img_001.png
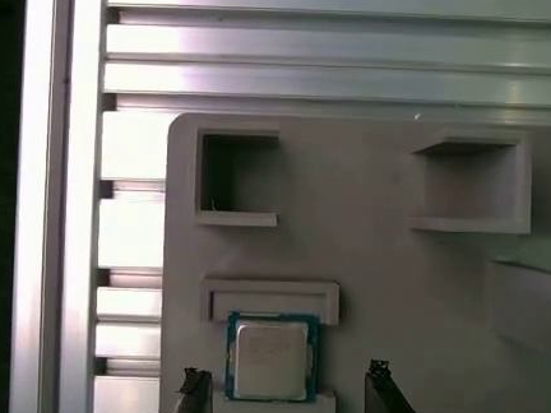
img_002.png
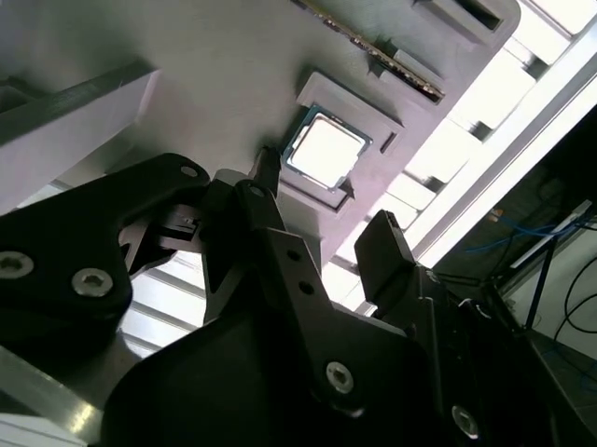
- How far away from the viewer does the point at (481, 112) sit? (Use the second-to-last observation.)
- 23.5 cm
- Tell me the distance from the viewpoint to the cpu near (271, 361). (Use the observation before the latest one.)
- 20.9 cm
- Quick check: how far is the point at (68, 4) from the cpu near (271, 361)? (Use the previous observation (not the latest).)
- 18.5 cm
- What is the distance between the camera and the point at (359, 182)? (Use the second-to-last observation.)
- 22.4 cm
